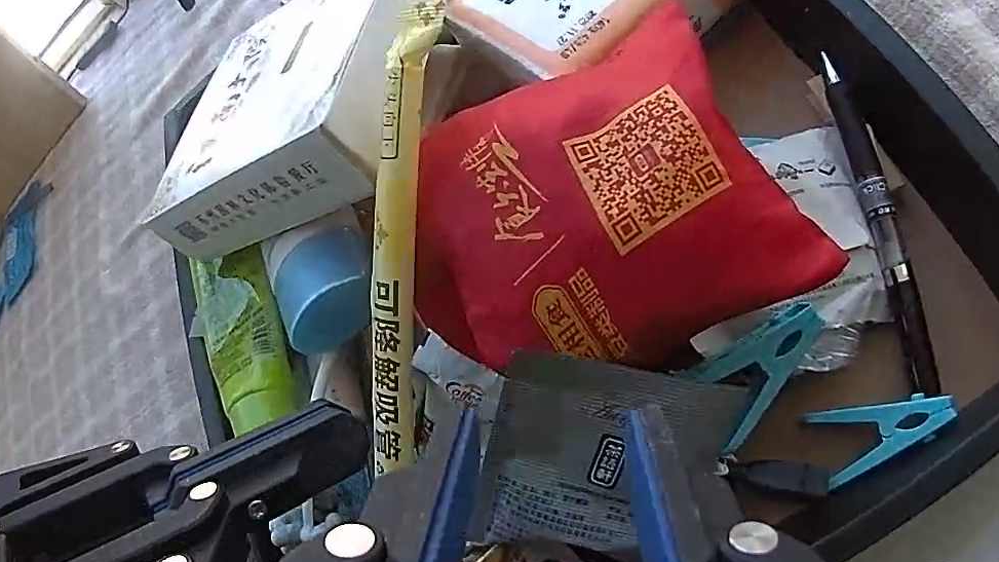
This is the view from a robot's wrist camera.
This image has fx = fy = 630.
(1) If the red pouch near (597, 214) stays put, which way does the green tube near (237, 320) go to reach it, right or left?
Solution: Right
(2) The green tube near (237, 320) doesn't move. Which direction in the frame, up or down, does the black tray near (996, 218) have to travel to reach it?
Solution: Down
(3) With the green tube near (237, 320) as the fixed target, is the red pouch near (597, 214) moved down or up in the image?
Solution: Down
